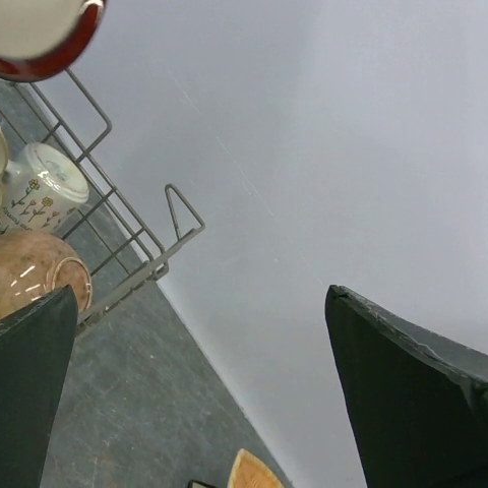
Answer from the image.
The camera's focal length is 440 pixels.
The red-rimmed plate near x=22, y=38, left of the hand or right of it?
=> left
Please estimate how far the red-rimmed plate near x=22, y=38 lies ahead of the gripper tips along its pointing axis. Use centimeters. Round it.
=> 26 cm
Sideways, where's the tan bowl near x=28, y=263 compared to the fingertips? Use centimeters. Round it.
=> 16 cm left
Determine if the end effector, advanced 7 cm along its pointing direction, would still be short of the tan bowl near x=28, y=263. Return a boolean.
=> true
